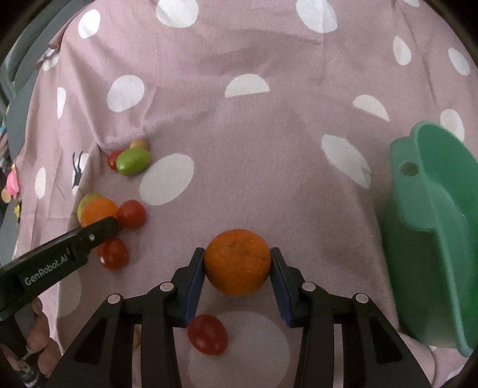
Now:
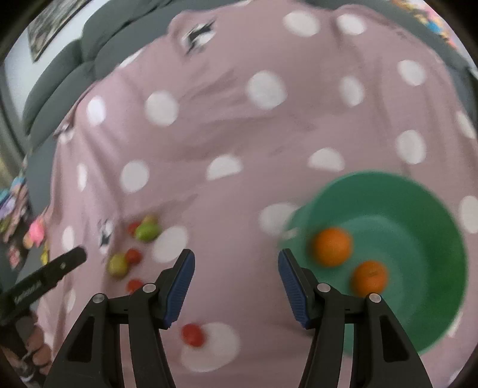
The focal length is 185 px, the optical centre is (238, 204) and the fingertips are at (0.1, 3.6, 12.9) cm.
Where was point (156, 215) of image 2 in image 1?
[148, 138]
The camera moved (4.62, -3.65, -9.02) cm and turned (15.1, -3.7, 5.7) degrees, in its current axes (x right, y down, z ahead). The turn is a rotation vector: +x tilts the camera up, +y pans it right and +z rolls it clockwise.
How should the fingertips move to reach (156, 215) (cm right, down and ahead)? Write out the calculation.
Same point in image 1: (148, 138)
Lens distortion: too large to triangulate
Depth by eye ≈ 32.4 cm
Right of the camera ≈ -15.5 cm
Down from the camera ≈ 2.0 cm
Offset = (right, down, depth) − fingertips = (-15.5, 2.0, 32.4) − (0.1, 3.6, 12.9) = (-15.6, -1.6, 19.5) cm
Between the fingers? no
